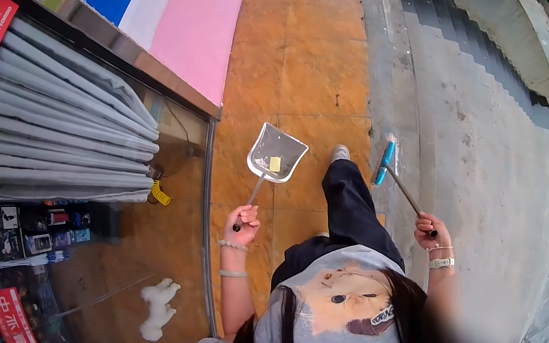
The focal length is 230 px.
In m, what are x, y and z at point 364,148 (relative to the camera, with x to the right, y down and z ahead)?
(0.549, -0.140, 1.351)

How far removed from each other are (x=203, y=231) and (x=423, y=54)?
2.128 m

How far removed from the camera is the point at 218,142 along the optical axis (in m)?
1.539

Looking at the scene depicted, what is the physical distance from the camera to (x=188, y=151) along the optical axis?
1.366 metres

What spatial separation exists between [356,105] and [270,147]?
0.624 meters

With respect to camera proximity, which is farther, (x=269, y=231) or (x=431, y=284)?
(x=269, y=231)

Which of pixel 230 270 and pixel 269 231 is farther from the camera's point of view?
pixel 269 231

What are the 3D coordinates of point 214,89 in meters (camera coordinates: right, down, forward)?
(-0.421, -0.554, 1.486)

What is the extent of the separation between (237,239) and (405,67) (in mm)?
1645

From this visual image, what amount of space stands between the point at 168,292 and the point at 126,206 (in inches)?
28.63

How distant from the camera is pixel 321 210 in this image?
138.4 cm

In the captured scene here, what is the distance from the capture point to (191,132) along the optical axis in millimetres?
1417

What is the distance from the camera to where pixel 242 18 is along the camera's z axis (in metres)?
1.555

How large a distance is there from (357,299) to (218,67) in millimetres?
1622

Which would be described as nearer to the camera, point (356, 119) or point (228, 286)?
point (228, 286)

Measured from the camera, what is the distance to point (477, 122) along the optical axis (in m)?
1.587

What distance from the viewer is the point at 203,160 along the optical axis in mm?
1530

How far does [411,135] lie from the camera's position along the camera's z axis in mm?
1372

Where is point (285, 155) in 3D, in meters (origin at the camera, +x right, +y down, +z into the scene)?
(0.061, -0.086, 1.242)

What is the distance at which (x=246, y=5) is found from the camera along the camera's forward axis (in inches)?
61.51

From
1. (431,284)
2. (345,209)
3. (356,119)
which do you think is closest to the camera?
(431,284)

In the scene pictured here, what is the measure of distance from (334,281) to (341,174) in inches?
33.40

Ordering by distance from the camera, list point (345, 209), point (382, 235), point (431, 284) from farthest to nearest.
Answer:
1. point (345, 209)
2. point (382, 235)
3. point (431, 284)
